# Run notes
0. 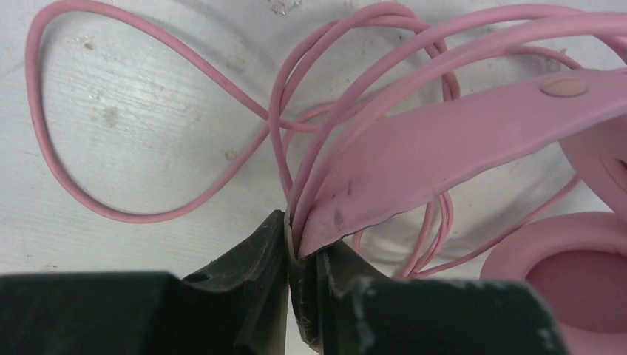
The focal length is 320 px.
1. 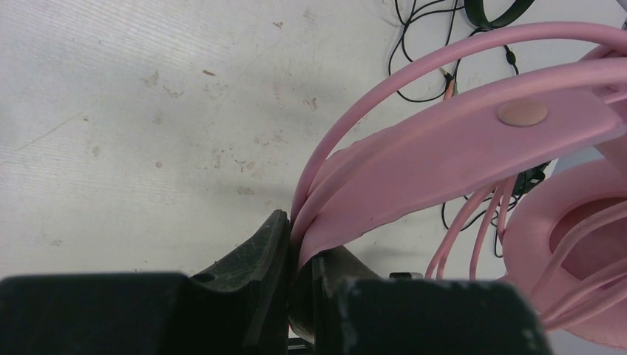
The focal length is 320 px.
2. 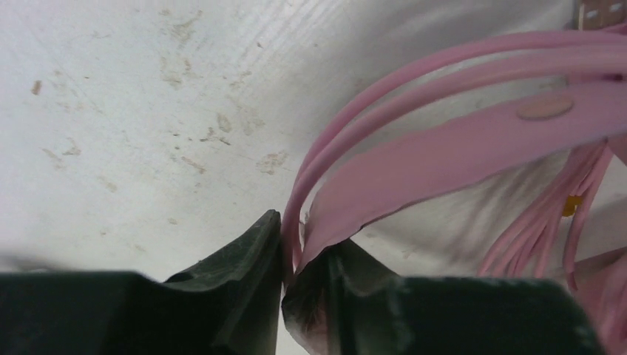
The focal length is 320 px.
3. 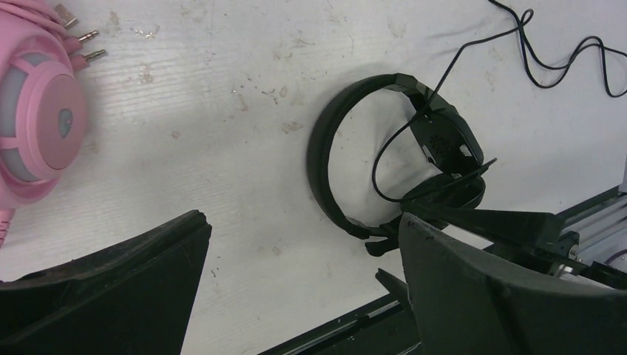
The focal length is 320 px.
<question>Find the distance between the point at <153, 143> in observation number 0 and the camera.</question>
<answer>Approximately 16.0 centimeters.</answer>
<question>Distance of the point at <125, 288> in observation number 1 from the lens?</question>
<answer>Approximately 3.4 centimeters.</answer>
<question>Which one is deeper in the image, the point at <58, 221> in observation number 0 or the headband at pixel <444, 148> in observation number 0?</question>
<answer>The point at <58, 221> in observation number 0.</answer>
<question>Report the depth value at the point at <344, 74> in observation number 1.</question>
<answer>Approximately 39.7 centimeters.</answer>
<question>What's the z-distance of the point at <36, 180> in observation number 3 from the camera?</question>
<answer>Approximately 17.0 centimeters.</answer>
